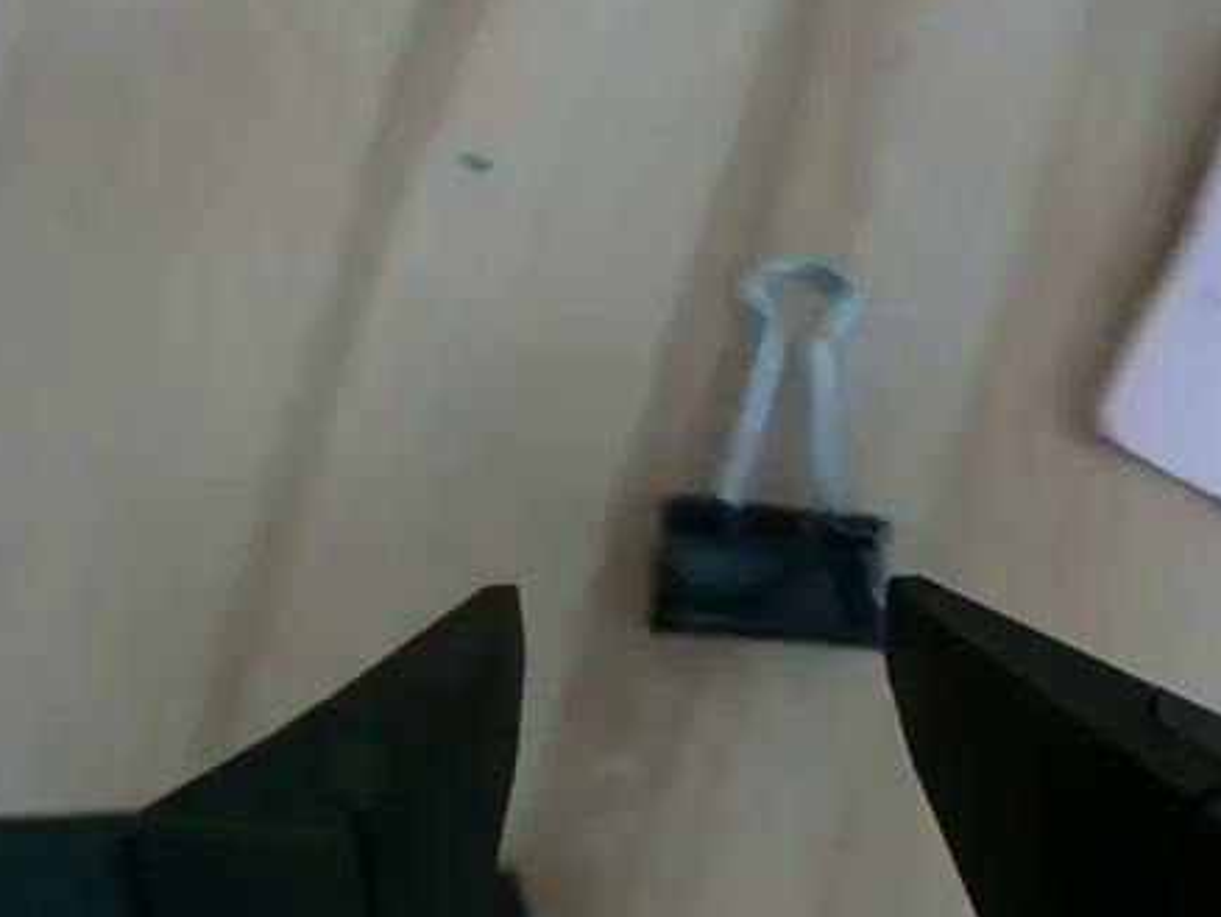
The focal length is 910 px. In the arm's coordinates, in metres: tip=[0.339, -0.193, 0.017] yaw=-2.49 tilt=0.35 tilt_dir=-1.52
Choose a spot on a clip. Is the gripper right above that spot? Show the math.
Clip: pixel (768, 561)
Where the gripper would land: (663, 583)
Error right in the image: about 0.015 m
Error up in the image: about 0.003 m
Image right, in the arm's axes = (cos(yaw), sin(yaw)) = (cos(-2.49), sin(-2.49)) = (-0.795, -0.606)
Image up, in the arm's axes = (-sin(yaw), cos(yaw)) = (0.606, -0.795)
Move = error right * image right + error up * image up = 0.015 * (-0.795, -0.606) + 0.003 * (0.606, -0.795) = (-0.010, -0.011) m
New position = tip + move = (0.339, -0.193) + (-0.010, -0.011) = (0.329, -0.204) m
Distance to move = sqrt((-0.010)^2 + (-0.011)^2) = 0.015 m
Lined up (within 0.02 m)? 0.015 < 0.02, so yes
